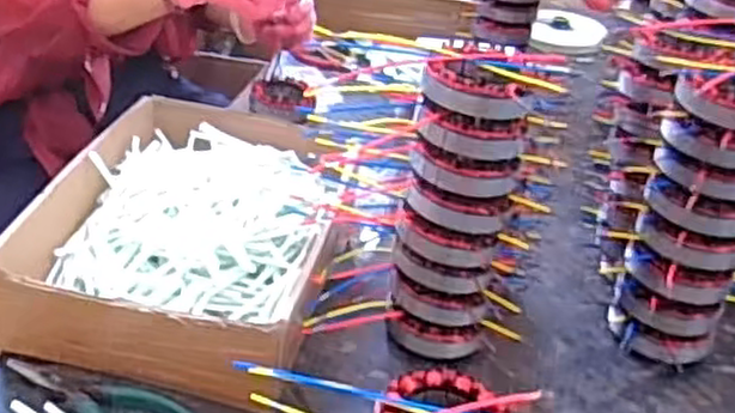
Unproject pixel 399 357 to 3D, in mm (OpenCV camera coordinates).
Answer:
(26, 126, 743)

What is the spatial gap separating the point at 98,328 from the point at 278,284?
16.5 cm

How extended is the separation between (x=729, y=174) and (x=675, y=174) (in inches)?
1.72

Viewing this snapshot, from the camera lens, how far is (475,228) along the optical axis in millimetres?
671

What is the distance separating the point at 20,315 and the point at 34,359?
4.2 cm

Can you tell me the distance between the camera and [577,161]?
0.849m

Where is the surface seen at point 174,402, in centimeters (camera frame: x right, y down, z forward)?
(-14.7, 14.6, 65.3)

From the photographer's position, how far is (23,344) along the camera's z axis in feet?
2.184

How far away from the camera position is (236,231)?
0.767 m

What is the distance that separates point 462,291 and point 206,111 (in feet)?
1.196

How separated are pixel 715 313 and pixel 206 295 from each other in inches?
17.10

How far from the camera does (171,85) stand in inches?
51.82

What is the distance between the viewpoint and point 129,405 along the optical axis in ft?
2.131

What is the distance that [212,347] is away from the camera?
0.624 meters

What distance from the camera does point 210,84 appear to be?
4.509ft

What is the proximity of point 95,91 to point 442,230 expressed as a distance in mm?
468

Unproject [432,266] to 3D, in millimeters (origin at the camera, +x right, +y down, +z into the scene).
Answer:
(51, 46, 692)

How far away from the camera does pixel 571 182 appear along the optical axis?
84.6 centimetres
